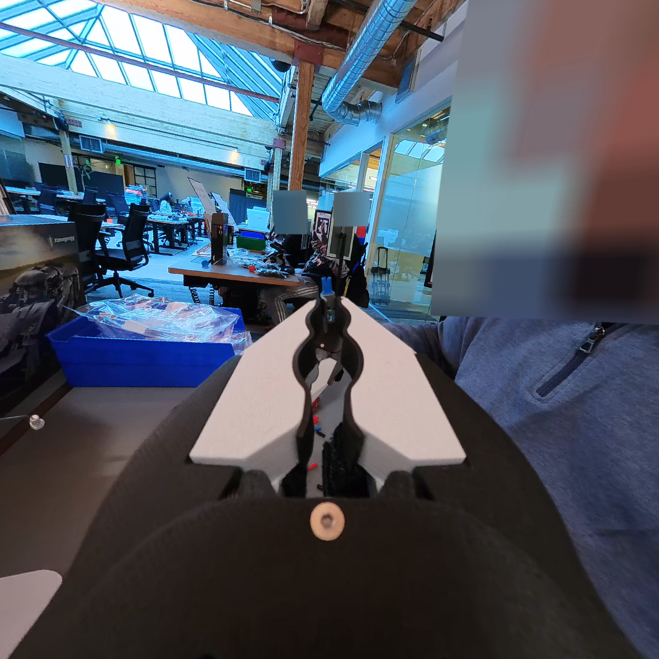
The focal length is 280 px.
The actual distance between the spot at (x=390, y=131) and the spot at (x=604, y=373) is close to 4615 mm.
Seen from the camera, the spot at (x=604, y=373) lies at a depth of 255 mm.
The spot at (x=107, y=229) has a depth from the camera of 3096 mm.
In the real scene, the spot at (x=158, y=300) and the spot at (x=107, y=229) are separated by 3403 mm, point to point.
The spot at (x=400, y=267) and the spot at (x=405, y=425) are 4578 mm apart.
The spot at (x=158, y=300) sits 627 mm from the camera.
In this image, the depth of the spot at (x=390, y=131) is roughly 3868 mm.
